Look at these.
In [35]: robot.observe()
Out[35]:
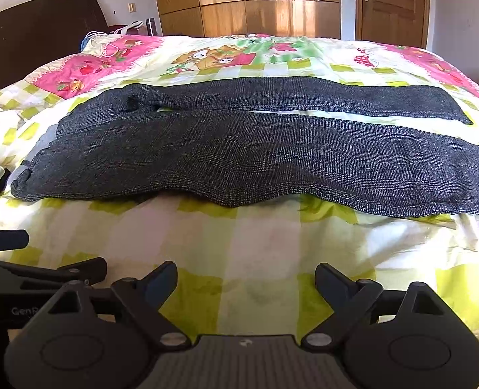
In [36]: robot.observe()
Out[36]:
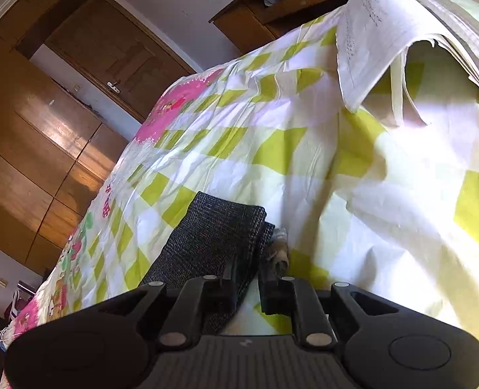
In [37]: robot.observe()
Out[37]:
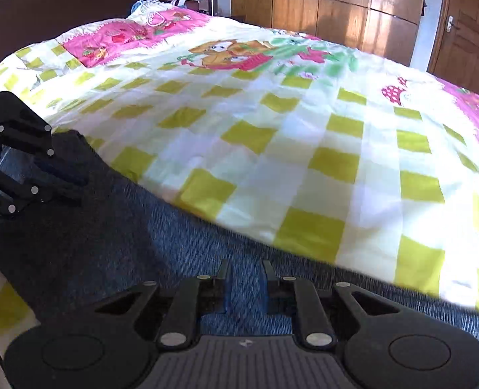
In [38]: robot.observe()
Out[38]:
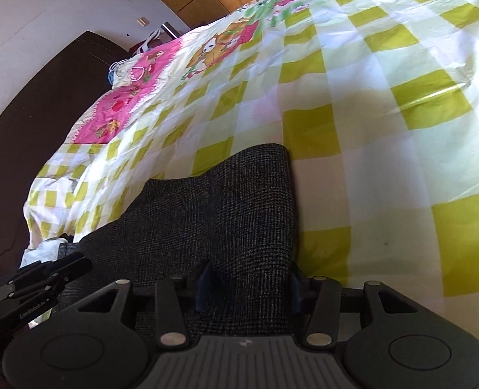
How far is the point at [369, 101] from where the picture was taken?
167 mm
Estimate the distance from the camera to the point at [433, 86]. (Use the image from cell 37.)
546 mm
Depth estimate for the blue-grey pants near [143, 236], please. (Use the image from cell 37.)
204 mm
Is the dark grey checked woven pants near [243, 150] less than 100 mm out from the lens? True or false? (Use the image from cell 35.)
False
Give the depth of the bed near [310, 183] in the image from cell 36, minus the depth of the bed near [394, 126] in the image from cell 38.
42 mm
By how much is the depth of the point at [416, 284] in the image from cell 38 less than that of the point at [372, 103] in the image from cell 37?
299 mm
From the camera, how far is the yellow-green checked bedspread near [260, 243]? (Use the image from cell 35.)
183 mm
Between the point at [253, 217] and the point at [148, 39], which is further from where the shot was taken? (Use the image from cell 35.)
The point at [148, 39]
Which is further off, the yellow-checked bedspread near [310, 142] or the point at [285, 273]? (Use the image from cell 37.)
The yellow-checked bedspread near [310, 142]
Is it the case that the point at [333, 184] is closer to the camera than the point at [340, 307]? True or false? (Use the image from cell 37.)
False
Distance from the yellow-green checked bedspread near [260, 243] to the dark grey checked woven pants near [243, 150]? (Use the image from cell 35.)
127 mm
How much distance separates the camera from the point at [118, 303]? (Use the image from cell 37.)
72 mm
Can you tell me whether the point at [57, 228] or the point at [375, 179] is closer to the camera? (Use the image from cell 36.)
The point at [375, 179]
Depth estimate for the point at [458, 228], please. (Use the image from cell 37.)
187 mm
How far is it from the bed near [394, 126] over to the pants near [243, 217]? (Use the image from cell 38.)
121 mm
